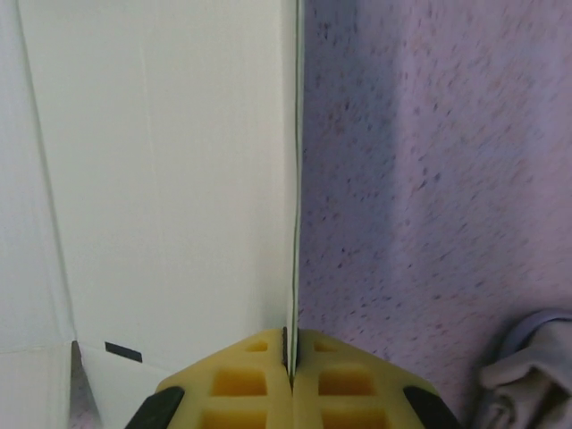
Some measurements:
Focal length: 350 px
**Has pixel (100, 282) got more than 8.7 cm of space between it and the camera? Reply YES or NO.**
YES.

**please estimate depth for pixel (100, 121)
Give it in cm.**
Around 12.9 cm.

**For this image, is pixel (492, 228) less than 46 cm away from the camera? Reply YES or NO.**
YES.

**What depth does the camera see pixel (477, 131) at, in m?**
Around 0.194 m.

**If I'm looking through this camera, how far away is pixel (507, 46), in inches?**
Around 7.4 in.

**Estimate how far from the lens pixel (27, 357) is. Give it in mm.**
Around 142 mm.

